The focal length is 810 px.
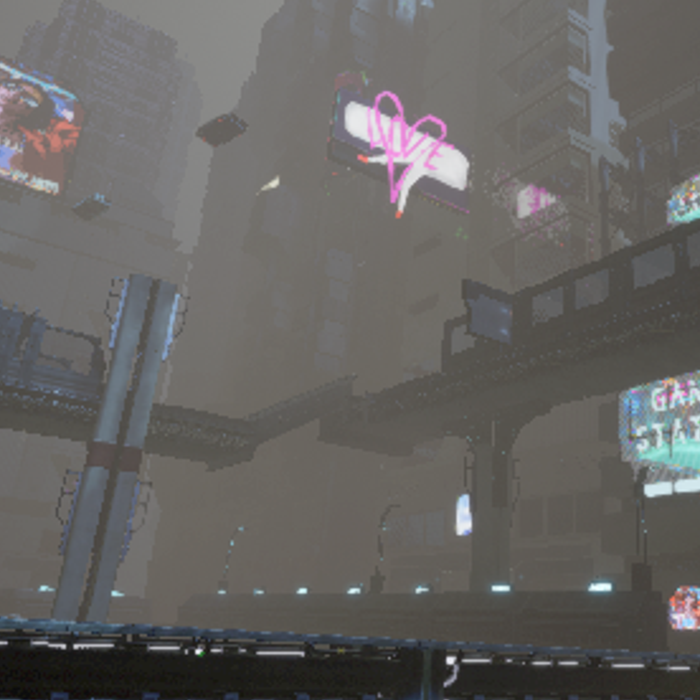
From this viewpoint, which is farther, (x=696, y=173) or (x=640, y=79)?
(x=640, y=79)

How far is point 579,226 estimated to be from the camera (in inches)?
2313

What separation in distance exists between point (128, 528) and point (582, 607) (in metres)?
19.6

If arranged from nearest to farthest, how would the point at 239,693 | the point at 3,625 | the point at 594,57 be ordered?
the point at 3,625, the point at 239,693, the point at 594,57

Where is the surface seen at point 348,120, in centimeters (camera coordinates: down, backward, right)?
(-1867, -6425, 20)

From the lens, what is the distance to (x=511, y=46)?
229ft

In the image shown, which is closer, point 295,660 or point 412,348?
point 295,660

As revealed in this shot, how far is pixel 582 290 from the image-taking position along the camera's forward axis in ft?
185

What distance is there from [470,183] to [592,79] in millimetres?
13733

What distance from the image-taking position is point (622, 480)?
139 ft

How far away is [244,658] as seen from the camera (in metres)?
14.4

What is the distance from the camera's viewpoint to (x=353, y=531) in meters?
74.8

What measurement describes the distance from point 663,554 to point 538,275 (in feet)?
82.6

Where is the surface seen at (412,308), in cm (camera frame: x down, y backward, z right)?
(-414, -7400, 609)

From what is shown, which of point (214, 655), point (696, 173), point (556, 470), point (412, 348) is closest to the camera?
point (214, 655)

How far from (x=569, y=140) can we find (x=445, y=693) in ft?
166

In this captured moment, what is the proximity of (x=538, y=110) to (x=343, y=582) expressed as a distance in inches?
1724

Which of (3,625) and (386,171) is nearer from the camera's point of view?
(3,625)

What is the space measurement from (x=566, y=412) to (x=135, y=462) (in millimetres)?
28328

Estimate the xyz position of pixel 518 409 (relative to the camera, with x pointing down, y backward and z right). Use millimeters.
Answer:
(2822, -40292, 8649)

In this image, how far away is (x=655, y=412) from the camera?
1616 inches

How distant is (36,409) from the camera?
125 feet

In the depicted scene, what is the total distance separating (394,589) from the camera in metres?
65.4
